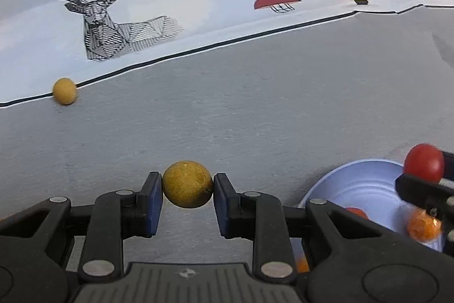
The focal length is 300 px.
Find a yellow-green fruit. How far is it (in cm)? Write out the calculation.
Location: (187, 184)
Opposite edges: (187, 160), (187, 208)
Span in pixels = 208 − 160 = 48 px
True span ≈ 2.3 cm
Distance = focal length × true span ÷ span in pixels = 300 × 2.3 ÷ 48 = 14.4 cm
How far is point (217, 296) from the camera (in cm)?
5.2
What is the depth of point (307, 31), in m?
0.379
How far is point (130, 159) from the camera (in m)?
0.277
